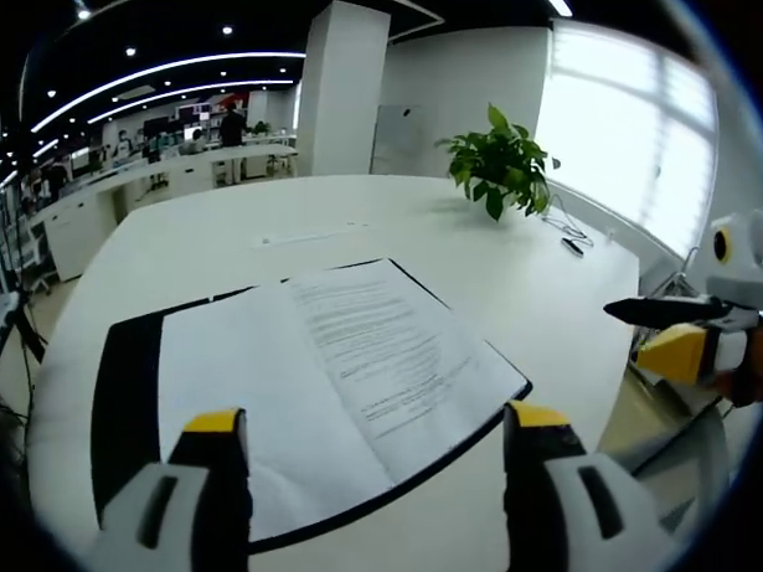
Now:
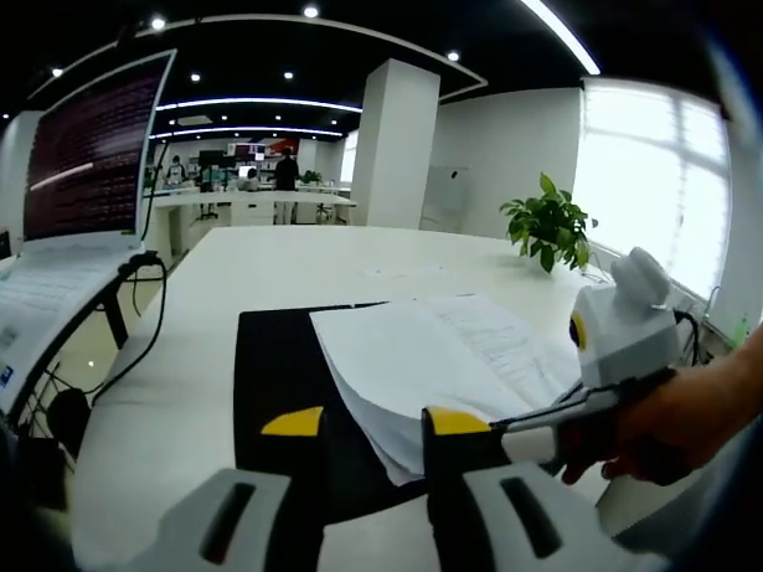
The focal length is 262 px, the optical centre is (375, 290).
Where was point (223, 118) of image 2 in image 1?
[167, 84]
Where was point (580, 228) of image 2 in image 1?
[537, 169]
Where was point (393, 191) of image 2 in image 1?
[340, 134]
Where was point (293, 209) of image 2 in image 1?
[242, 164]
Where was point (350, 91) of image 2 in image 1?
[298, 36]
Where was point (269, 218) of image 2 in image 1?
[209, 181]
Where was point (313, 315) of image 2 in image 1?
[166, 320]
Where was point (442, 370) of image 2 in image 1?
[274, 398]
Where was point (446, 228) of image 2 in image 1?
[400, 169]
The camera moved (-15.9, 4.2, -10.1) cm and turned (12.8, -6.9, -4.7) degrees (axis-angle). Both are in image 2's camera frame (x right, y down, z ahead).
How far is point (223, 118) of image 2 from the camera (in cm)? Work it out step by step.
Match in image 1: (167, 84)
Lens distortion: too large to triangulate
Depth ~ 443.7 cm
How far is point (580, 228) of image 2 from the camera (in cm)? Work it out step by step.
Match in image 1: (537, 169)
Lens distortion: too large to triangulate
Depth ~ 75.0 cm
